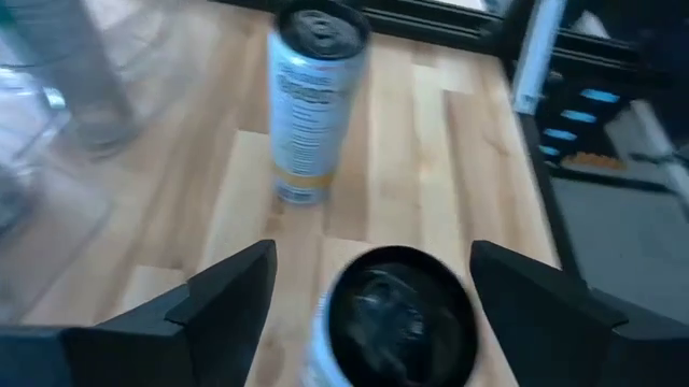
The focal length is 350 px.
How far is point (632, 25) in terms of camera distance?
52.1cm

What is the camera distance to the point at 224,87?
1.207ft

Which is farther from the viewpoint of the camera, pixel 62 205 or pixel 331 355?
pixel 62 205

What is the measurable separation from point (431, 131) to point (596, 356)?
0.344 meters

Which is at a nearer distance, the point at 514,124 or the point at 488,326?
the point at 488,326

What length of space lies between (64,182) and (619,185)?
2.073m

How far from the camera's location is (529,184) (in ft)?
1.216

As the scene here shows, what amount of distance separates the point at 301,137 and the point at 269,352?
15.2cm

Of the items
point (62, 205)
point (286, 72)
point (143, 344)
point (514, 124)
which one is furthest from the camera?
point (514, 124)

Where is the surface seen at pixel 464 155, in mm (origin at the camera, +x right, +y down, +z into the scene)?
(127, -44, 376)

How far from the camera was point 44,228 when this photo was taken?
0.856ft

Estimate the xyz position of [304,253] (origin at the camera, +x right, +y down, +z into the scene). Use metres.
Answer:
(-0.035, 0.047, 0.287)

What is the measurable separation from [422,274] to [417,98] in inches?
12.72

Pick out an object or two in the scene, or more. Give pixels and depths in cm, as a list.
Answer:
- yellow label (303, 180): 27.6 cm
- upright red-banded soda can (397, 320): 11.8 cm

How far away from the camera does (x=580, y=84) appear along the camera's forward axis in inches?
20.08

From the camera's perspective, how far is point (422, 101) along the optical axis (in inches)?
16.13

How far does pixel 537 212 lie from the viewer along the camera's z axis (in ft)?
1.158

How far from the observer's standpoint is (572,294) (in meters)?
0.070
